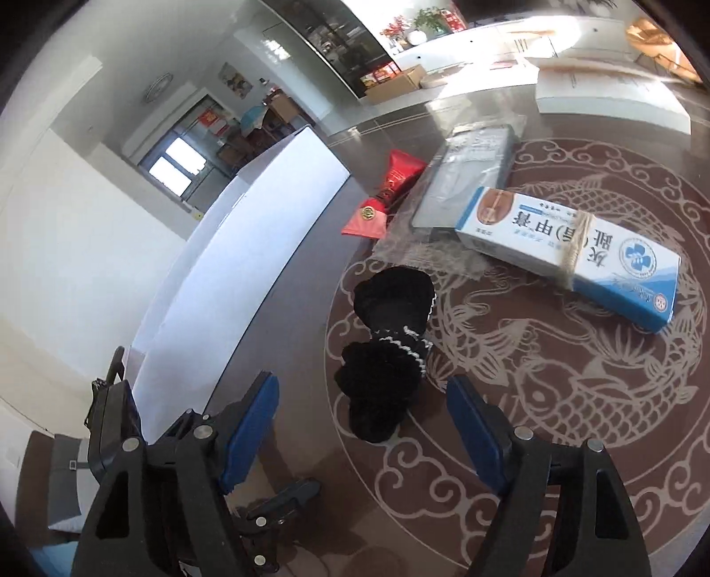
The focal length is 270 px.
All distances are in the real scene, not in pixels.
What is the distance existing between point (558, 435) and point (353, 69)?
3639 millimetres

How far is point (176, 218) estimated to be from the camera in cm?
268.6

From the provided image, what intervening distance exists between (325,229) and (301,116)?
4350 millimetres

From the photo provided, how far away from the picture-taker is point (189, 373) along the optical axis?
11.05 inches

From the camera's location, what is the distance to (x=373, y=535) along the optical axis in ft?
0.37

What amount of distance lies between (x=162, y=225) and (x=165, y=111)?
12.216 ft

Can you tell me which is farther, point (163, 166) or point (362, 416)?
point (163, 166)

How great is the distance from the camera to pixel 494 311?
147mm

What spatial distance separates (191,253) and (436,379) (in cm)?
57.1

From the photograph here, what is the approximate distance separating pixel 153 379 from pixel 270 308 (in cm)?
17.6

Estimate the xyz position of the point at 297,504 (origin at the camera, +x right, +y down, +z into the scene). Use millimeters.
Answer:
(-40, 128, 137)

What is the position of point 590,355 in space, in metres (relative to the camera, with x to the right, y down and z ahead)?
(0.117, 0.026, 0.100)

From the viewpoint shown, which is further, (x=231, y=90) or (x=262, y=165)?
(x=231, y=90)

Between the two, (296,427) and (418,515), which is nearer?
(418,515)

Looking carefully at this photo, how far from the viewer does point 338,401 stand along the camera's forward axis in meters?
0.18

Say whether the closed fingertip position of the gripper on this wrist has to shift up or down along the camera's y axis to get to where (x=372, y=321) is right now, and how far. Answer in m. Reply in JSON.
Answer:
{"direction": "up", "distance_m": 0.027}

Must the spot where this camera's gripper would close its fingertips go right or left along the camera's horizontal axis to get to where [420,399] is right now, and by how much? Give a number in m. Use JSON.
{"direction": "right", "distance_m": 0.034}

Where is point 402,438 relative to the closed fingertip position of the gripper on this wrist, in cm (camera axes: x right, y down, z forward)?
(2.3, 4.0, 1.2)

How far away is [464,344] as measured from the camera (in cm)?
14.9

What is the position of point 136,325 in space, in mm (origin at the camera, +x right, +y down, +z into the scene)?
(-1732, 162, 1598)

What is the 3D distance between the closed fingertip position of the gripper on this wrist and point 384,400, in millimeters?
20

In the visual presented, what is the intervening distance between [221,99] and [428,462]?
575.0 centimetres

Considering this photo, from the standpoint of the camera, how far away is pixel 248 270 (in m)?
0.31

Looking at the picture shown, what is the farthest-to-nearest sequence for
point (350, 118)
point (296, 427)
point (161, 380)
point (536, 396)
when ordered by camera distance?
point (350, 118)
point (161, 380)
point (296, 427)
point (536, 396)

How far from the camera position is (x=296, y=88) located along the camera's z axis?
315.1 cm

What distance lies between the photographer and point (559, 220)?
11.4cm

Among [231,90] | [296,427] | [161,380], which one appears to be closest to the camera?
[296,427]
